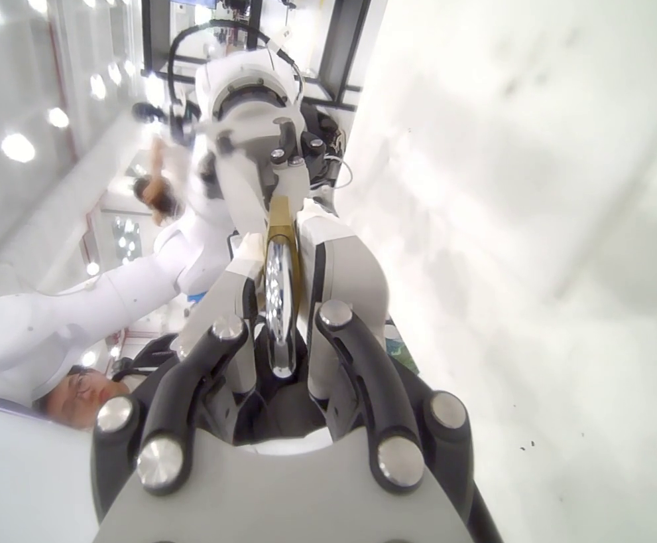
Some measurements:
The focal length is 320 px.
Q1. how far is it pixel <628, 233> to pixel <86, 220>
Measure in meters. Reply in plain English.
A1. The distance separating pixel <628, 233> and pixel <86, 220> is roughly 5.625 m.

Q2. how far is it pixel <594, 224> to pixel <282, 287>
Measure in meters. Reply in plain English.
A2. The distance separating pixel <594, 224> and pixel <282, 287> is roughly 0.185 m.

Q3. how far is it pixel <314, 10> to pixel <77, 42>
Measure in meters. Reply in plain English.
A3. The distance separating pixel <314, 10> and pixel <77, 42> is roughly 3.434 m.

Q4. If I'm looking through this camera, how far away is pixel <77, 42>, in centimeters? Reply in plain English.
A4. Relative to the camera, pixel <77, 42> sits at a depth of 364.8 cm.

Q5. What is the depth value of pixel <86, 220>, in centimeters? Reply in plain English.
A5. The z-distance from the camera to pixel <86, 220> is 427.7 cm.

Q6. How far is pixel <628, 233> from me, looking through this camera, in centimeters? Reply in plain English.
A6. From the viewpoint of this photo, pixel <628, 233> is 16.8 cm away.

